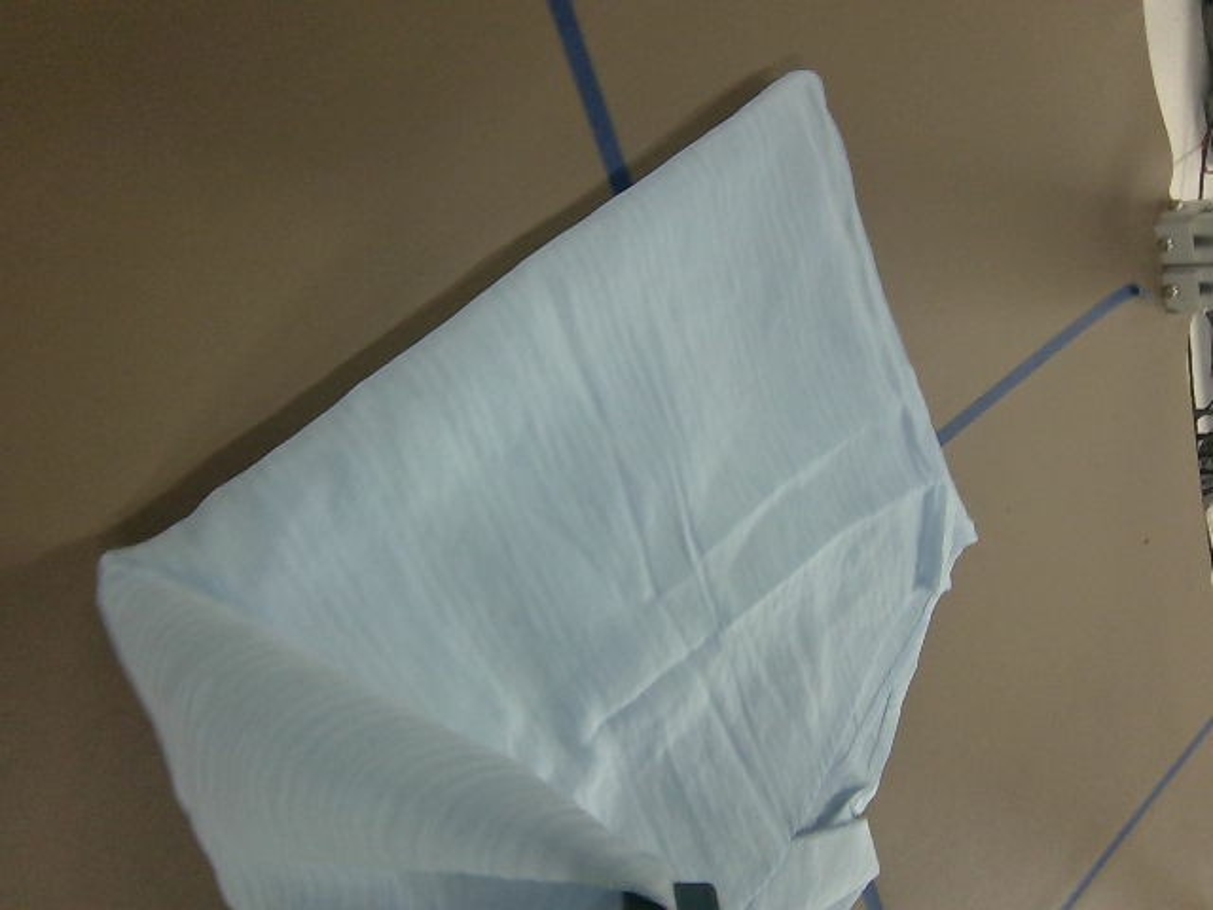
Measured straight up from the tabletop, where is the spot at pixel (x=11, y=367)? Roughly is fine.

0 centimeters

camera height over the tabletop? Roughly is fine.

31 centimeters

